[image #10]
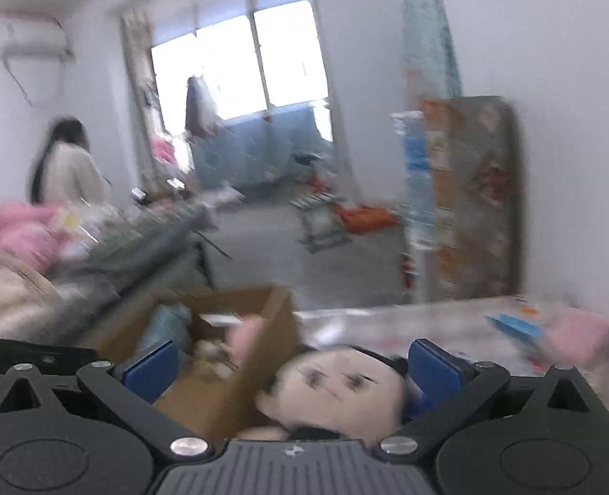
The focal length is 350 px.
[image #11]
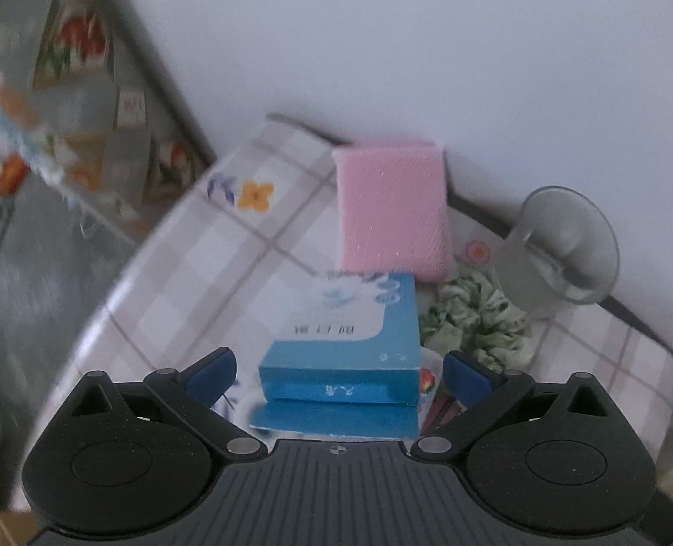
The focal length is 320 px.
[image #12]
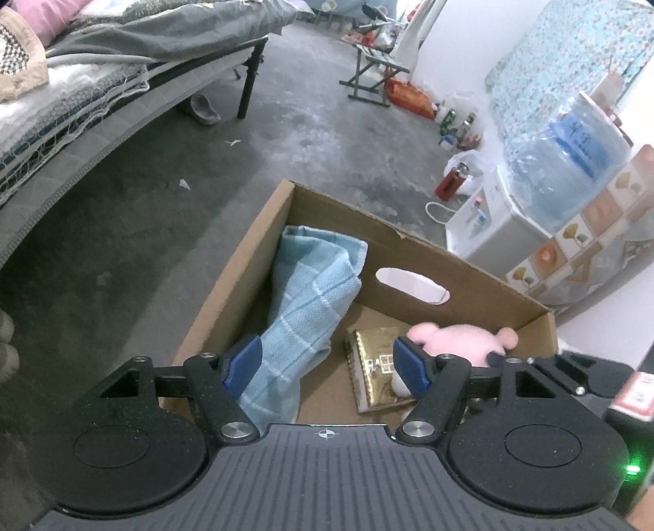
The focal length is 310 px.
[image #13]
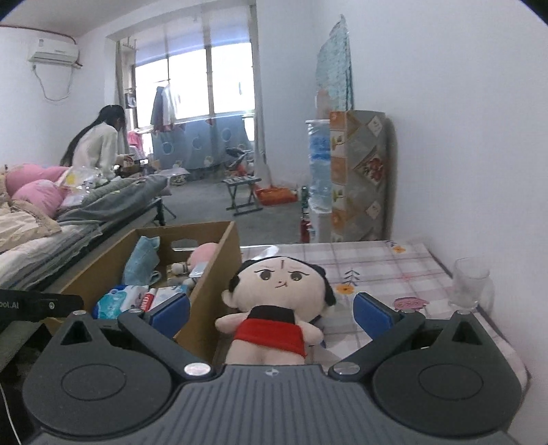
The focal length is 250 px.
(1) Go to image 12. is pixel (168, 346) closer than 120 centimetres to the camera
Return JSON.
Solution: {"value": true}
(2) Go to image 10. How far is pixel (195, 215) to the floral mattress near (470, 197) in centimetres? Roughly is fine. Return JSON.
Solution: {"value_cm": 107}
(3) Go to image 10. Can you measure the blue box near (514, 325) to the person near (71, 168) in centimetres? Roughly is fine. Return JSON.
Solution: {"value_cm": 149}
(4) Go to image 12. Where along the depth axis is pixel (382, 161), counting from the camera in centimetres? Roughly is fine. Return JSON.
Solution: {"value_cm": 127}
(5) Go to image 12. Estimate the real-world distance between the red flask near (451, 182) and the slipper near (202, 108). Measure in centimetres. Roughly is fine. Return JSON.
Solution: {"value_cm": 106}
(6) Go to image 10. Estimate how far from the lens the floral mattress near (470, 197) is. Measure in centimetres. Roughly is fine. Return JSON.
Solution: {"value_cm": 72}
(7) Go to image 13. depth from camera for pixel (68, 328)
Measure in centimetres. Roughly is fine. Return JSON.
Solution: {"value_cm": 6}
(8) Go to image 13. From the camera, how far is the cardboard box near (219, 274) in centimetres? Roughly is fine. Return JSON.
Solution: {"value_cm": 42}
